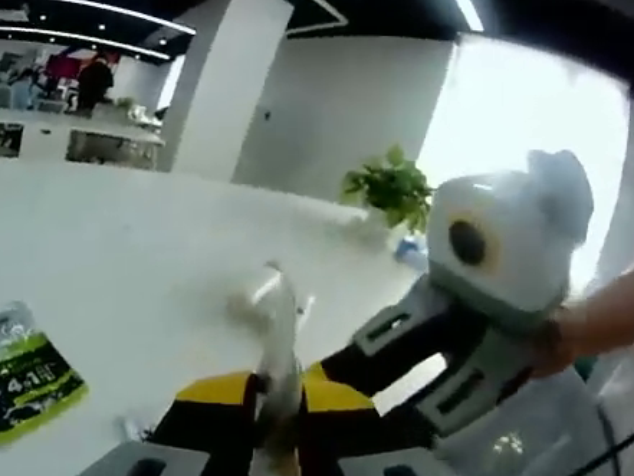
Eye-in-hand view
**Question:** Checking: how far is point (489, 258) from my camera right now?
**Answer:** Close to 114mm.

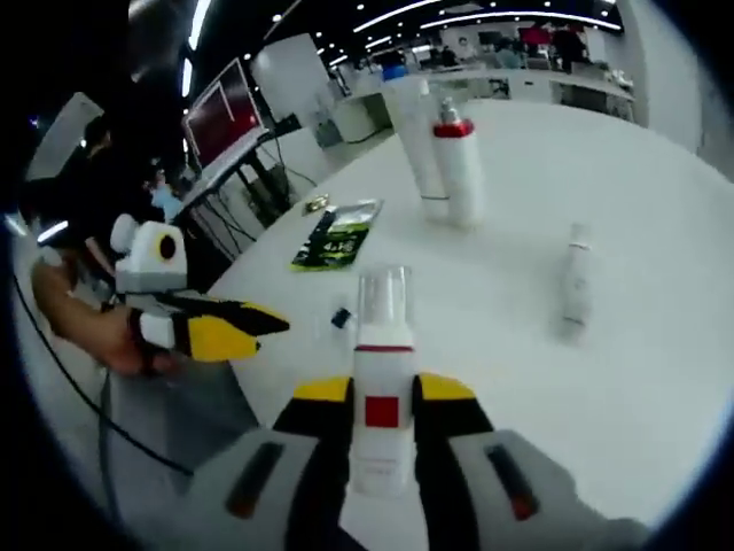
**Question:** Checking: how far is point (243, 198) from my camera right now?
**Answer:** Close to 1554mm.

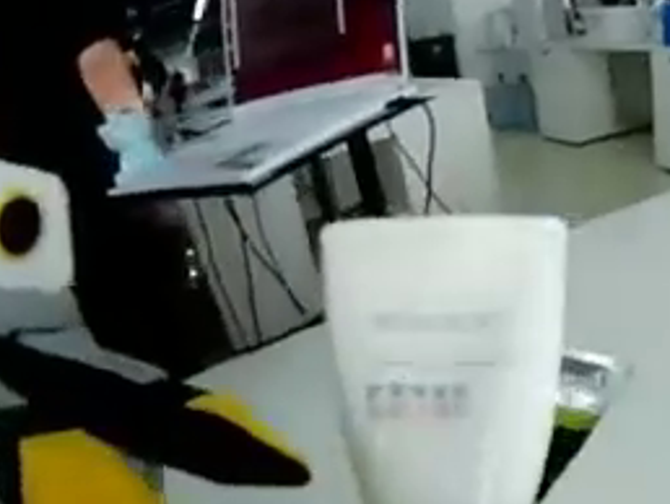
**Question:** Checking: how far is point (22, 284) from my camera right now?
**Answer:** Close to 186mm.

